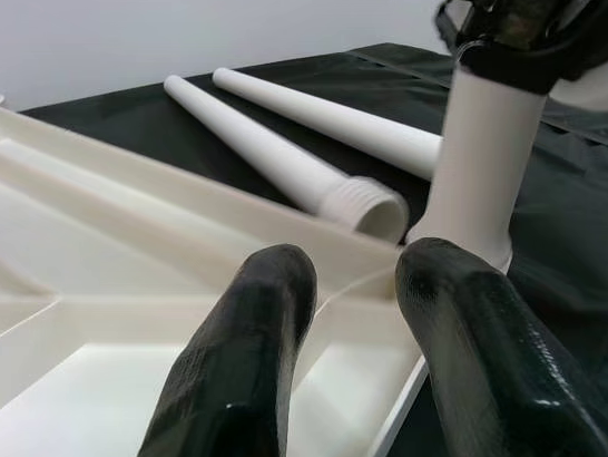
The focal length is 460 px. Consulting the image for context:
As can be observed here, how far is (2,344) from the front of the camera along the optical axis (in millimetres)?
179

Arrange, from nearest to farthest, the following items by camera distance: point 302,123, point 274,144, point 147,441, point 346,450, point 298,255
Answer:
point 147,441 → point 298,255 → point 346,450 → point 274,144 → point 302,123

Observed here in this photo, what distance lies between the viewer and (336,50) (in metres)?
0.816

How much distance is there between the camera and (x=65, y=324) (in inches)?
7.66

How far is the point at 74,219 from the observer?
29.6cm

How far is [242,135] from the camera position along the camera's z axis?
392 millimetres

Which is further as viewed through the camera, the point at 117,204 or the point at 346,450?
the point at 117,204

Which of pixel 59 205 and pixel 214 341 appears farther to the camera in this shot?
pixel 59 205

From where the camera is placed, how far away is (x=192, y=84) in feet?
1.938

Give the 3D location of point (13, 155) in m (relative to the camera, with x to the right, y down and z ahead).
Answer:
(-0.230, -0.058, 0.364)

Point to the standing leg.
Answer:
[476, 176]

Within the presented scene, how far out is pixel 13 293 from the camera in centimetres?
22.1

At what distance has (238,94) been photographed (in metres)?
0.560

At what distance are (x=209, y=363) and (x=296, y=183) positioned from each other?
0.783 feet

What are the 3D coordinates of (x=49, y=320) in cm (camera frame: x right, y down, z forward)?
(-10.7, 3.9, 19.2)

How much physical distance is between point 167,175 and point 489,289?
0.255 meters

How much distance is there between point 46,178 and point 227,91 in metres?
0.301

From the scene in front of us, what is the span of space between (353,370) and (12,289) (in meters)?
0.171
